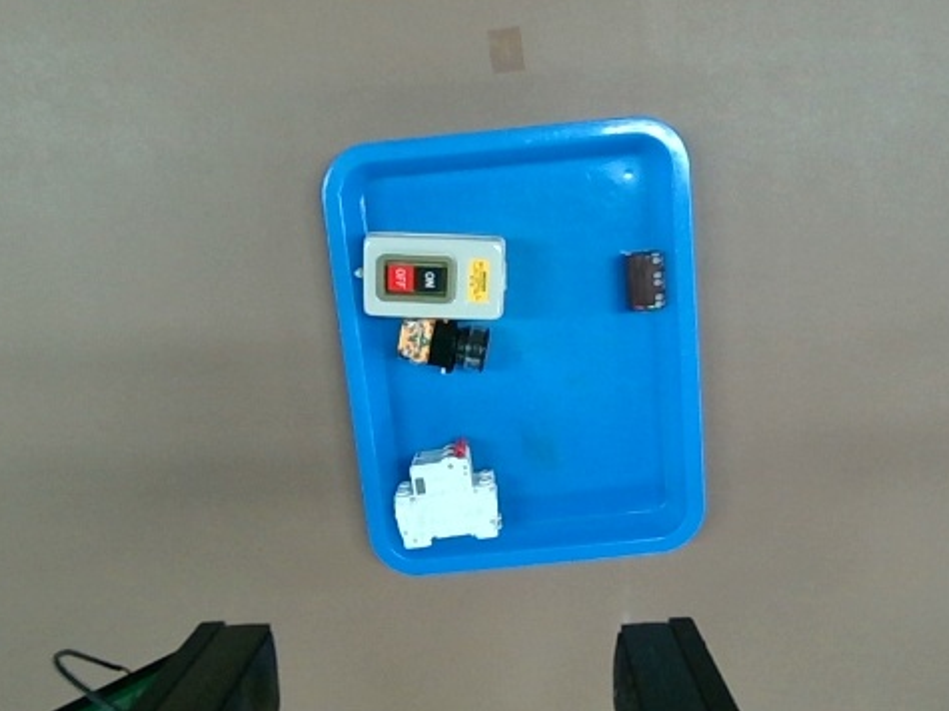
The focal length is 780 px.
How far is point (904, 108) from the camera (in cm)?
56.7
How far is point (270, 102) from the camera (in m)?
0.562
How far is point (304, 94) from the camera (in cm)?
56.1
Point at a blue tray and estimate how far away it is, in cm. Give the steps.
Position in the image: (580, 412)
Endpoints: (501, 132), (542, 561)
Size in pixels = √((542 - 501)² + (561 - 132)²) = 431 px
Actual size ≈ 32.6 cm
Depth = focal length × actual size / size in pixels = 780 × 32.6 / 431 = 59.0 cm
